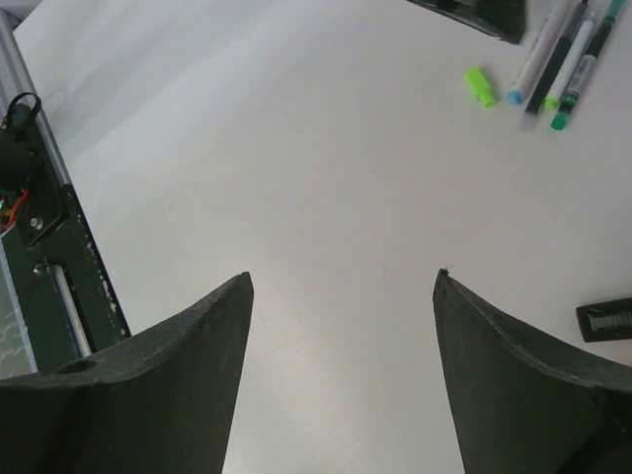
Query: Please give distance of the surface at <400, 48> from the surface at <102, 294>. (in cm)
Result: 39.0 centimeters.
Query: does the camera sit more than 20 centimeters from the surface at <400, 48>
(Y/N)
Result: Y.
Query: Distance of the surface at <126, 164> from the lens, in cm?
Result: 49.3 centimeters.
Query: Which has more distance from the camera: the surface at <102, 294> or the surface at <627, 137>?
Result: The surface at <102, 294>.
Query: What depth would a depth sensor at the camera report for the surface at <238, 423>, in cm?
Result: 37.1 centimeters.
